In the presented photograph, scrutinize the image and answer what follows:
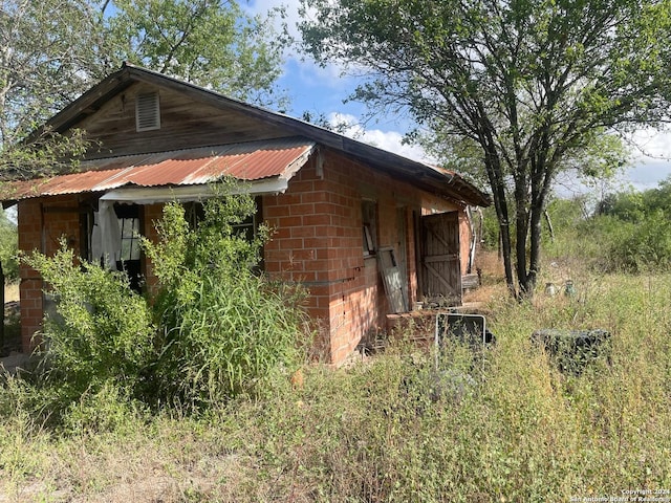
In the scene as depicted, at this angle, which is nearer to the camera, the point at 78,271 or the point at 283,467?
the point at 283,467

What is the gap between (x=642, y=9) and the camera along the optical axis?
22.1 ft

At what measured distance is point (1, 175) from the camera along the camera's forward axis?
6668 millimetres

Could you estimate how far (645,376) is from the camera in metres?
3.74

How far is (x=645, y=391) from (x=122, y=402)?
4.37m

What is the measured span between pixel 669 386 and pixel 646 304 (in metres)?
2.91

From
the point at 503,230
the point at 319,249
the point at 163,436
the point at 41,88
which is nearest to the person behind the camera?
the point at 163,436

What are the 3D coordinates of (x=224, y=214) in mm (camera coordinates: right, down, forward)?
(-1051, -354, 4363)

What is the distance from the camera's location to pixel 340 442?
3.22m

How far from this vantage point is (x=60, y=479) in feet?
11.2

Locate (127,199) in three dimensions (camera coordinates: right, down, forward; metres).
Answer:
(-2.51, -0.63, 5.54)

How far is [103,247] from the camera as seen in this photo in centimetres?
555

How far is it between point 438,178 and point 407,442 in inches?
184

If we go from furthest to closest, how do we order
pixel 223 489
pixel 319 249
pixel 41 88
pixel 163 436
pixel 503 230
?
1. pixel 503 230
2. pixel 41 88
3. pixel 319 249
4. pixel 163 436
5. pixel 223 489

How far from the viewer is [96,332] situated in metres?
4.17

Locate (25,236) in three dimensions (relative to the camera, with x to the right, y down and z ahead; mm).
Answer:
(-5381, -264, 7977)

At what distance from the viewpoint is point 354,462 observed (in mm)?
2941

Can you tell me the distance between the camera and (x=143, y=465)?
3.37 meters

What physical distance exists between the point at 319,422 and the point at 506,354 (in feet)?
6.29

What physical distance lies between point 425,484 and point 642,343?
3.20 metres

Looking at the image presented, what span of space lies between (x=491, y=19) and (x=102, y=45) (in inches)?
353

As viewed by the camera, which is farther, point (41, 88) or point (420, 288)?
point (420, 288)

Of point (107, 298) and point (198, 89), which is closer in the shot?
point (107, 298)
